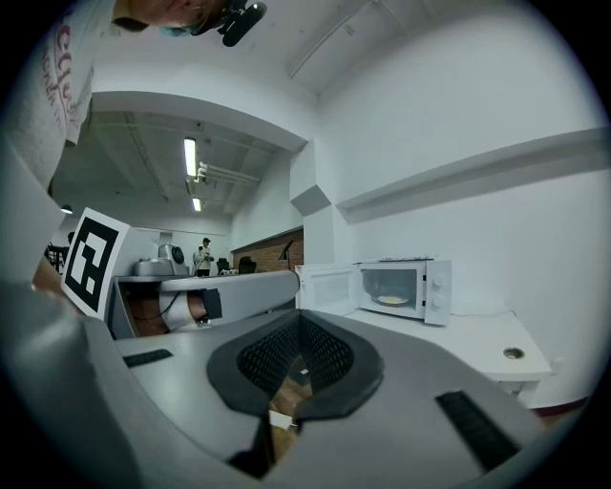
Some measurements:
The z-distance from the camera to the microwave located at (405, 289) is 0.728 meters.
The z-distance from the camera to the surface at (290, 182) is 1.417 meters.
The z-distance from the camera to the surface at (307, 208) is 1.345 meters.
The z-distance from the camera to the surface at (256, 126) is 1.059 meters.
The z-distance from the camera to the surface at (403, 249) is 0.834 meters.
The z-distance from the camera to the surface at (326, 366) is 0.073 meters.
